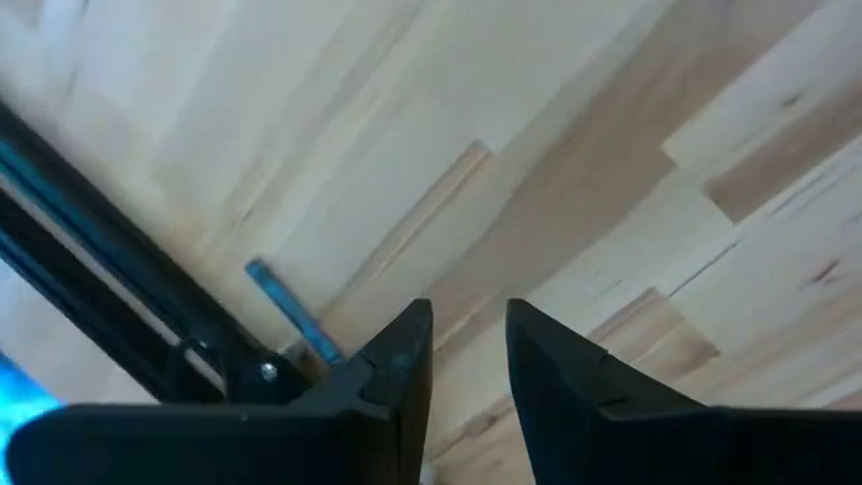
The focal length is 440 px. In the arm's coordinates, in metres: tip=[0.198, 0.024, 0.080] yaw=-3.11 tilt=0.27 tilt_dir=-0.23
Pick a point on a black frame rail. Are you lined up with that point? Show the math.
Black frame rail: pixel (121, 256)
Spot straight below the gripper: (510, 231)
Gap right in the picture ≈ -0.217 m
Gap up in the picture ≈ -0.024 m
Picture right, in the arm's axes = (cos(yaw), sin(yaw)) = (cos(-3.11), sin(-3.11)) = (-1.000, -0.032)
Picture up, in the arm's axes = (-sin(yaw), cos(yaw)) = (0.032, -1.000)
Move = gap right × picture right + gap up × picture up = -0.217 × (-1.000, -0.032) + (-0.024) × (0.032, -1.000) = (0.216, 0.031) m
Target = tip + move = (0.198, 0.024) + (0.216, 0.031) = (0.414, 0.055) m
Distance to move = √(0.216² + 0.031²) = 0.218 m
Lined up (within 0.02 m)? 0.218 ≥ 0.02, so no
